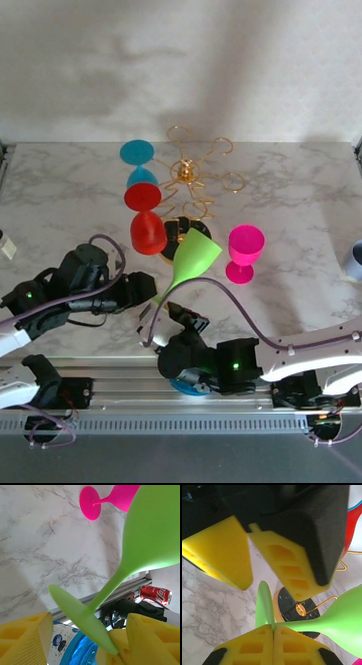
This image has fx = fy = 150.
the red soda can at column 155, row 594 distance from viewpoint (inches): 22.8
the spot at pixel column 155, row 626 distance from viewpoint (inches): 2.9
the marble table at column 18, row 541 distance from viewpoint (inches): 9.2
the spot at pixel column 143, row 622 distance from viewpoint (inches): 3.0
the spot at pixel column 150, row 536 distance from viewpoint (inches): 4.2
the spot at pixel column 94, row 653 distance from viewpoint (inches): 9.7
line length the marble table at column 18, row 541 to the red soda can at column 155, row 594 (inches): 20.8
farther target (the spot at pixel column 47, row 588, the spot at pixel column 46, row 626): spot at pixel column 47, row 588
